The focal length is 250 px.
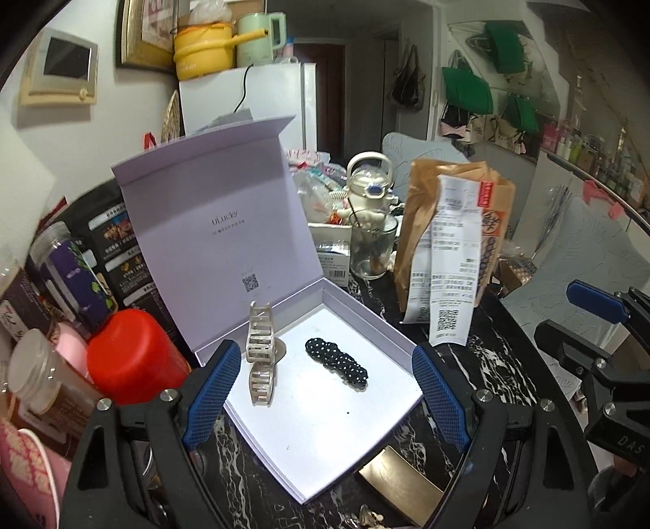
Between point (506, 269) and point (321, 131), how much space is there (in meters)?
3.25

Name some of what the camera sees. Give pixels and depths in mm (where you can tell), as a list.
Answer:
- long receipt (451,261): 321 mm
- black dotted hair clip (337,362): 312 mm
- red canister (130,358): 163 mm
- pale lilac gift box (325,431): 258 mm
- glass cup (372,248)

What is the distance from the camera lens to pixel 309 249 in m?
0.36

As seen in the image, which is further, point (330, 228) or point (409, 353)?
point (330, 228)

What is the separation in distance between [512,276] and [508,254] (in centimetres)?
17.9

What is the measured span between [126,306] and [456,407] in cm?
33.2

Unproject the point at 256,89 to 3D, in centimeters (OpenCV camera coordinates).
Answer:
(-24.2, -66.5, 68.9)

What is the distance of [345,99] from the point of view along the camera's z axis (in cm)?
304.5

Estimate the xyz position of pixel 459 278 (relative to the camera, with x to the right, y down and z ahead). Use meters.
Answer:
(0.196, 0.004, 0.323)

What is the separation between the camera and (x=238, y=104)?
0.70 meters

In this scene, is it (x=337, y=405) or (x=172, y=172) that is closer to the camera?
(x=172, y=172)

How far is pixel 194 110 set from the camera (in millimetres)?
665

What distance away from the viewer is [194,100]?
638 millimetres

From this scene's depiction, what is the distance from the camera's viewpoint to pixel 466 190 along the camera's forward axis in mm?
277

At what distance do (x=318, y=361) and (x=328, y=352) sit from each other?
24 mm

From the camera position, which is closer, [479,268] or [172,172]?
[172,172]

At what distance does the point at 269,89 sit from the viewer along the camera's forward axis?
0.70m

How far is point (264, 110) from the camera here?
2.463 feet
